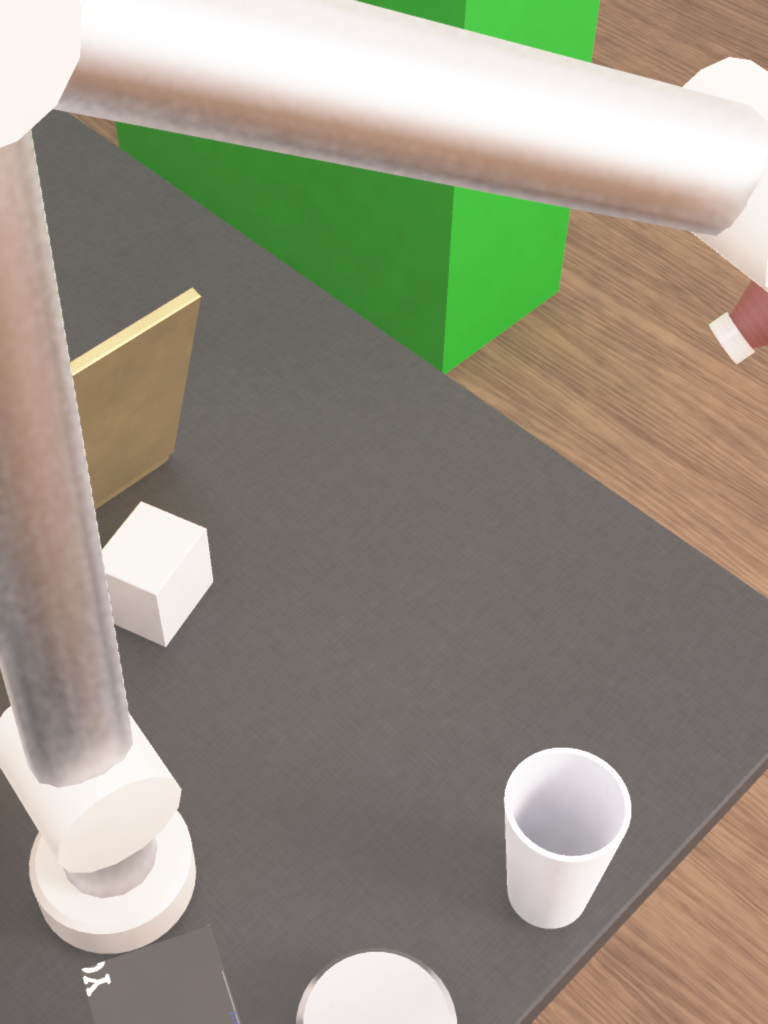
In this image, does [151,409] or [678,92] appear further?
[151,409]

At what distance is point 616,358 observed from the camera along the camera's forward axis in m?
2.016

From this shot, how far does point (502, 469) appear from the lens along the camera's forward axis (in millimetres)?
1048

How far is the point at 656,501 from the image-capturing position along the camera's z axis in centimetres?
185.1

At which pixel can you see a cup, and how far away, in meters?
(565, 823), 0.824 meters

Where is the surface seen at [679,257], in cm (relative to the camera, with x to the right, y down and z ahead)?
(44.1, -38.0, 215.5)

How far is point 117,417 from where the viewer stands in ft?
3.031

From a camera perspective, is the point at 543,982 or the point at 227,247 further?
the point at 227,247

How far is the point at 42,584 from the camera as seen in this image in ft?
1.907

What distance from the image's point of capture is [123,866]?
0.776m

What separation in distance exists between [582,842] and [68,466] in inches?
16.45

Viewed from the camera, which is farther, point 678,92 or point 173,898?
point 173,898

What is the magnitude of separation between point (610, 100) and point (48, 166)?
0.850 m

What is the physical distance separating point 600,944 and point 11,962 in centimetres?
33.6

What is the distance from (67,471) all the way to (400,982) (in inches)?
14.55

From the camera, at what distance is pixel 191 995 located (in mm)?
638

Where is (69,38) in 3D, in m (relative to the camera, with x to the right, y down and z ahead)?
(-0.089, -0.134, 0.409)

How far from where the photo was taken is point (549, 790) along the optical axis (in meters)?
0.803
